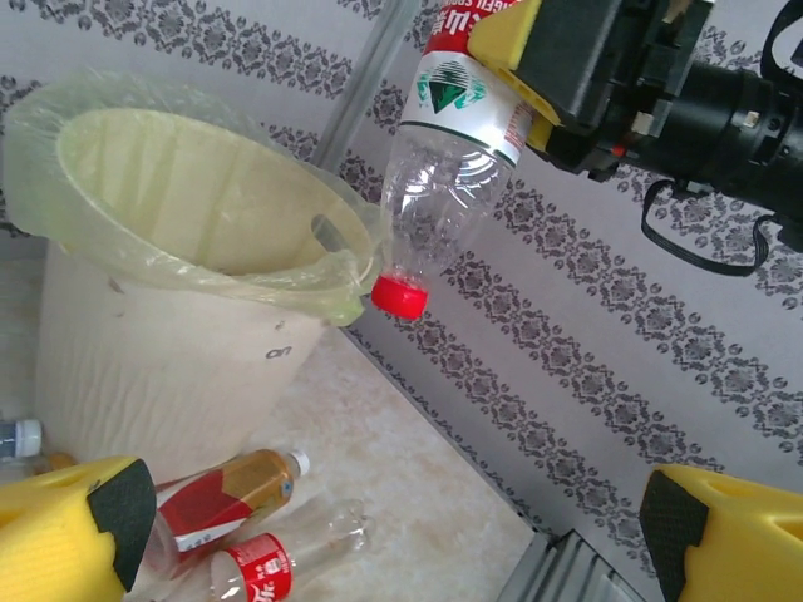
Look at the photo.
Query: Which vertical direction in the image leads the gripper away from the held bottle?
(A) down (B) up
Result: A
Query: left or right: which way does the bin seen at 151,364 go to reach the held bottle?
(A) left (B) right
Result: B
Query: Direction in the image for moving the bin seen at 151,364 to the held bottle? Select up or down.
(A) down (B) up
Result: B
